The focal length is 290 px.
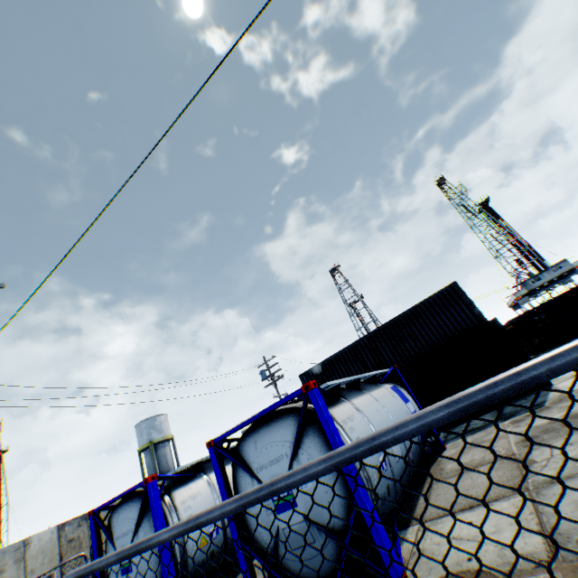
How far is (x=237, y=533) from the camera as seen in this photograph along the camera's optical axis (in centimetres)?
553

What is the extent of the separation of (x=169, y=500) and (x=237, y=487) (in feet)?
9.15

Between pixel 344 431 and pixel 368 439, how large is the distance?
4.80 meters

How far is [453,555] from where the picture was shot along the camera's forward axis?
13.6 feet

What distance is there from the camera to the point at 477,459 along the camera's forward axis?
7.31 meters

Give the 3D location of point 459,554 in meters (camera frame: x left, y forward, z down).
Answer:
(-2.43, 4.12, 3.79)

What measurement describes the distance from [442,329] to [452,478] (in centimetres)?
1148

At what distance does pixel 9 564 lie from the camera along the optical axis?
39.4ft

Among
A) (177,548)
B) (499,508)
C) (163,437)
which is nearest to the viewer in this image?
(499,508)

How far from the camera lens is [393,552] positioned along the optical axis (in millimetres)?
4230

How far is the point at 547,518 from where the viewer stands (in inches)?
156

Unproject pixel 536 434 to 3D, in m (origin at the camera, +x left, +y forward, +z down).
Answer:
(-5.97, 6.99, 3.53)

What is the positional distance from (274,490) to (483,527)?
17.2 ft

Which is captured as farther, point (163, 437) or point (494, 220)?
point (494, 220)

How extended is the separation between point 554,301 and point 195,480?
26.8 m

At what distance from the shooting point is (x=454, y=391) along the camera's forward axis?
12.6 metres

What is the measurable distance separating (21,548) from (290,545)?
50.7ft

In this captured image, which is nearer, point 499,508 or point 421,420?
point 421,420

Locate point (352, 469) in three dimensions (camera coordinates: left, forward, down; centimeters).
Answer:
(-103, 468, 292)

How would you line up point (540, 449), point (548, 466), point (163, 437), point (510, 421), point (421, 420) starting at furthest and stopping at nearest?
point (163, 437) → point (510, 421) → point (540, 449) → point (548, 466) → point (421, 420)

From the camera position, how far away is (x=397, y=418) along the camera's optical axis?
7.80 metres

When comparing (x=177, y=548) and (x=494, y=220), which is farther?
(x=494, y=220)

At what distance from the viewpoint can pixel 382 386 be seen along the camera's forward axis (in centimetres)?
931
